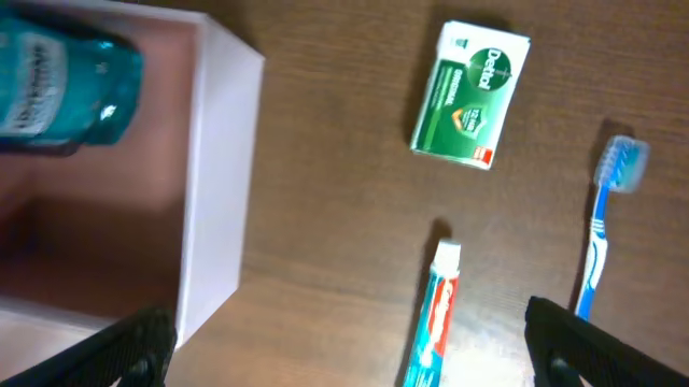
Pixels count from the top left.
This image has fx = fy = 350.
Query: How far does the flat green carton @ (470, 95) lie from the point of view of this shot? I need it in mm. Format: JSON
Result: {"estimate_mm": 229}
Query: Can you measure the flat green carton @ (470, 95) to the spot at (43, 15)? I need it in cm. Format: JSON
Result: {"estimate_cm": 27.8}
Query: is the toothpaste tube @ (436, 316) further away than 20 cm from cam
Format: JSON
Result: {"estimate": true}
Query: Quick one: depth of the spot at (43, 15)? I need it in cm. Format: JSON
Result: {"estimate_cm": 21.9}
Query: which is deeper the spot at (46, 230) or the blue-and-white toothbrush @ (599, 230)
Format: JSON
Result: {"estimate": "spot at (46, 230)"}
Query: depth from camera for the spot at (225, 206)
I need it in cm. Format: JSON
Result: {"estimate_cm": 24.0}
